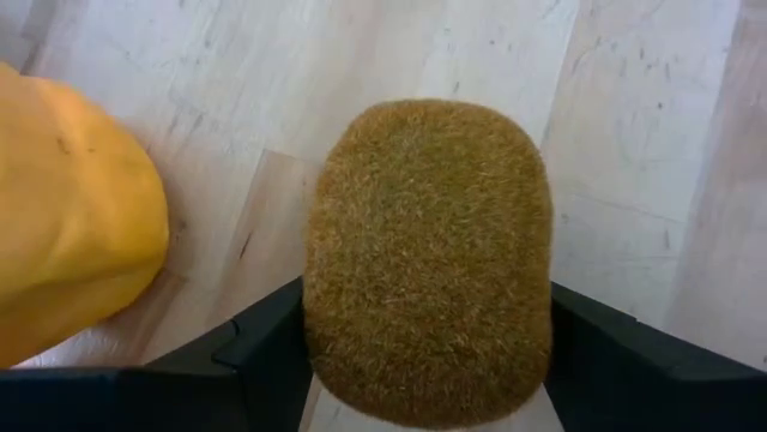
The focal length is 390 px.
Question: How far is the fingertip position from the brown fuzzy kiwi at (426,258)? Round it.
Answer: 4 cm

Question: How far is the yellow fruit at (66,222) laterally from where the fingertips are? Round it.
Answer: 8 cm left

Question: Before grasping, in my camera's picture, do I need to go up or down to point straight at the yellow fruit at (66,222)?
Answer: up

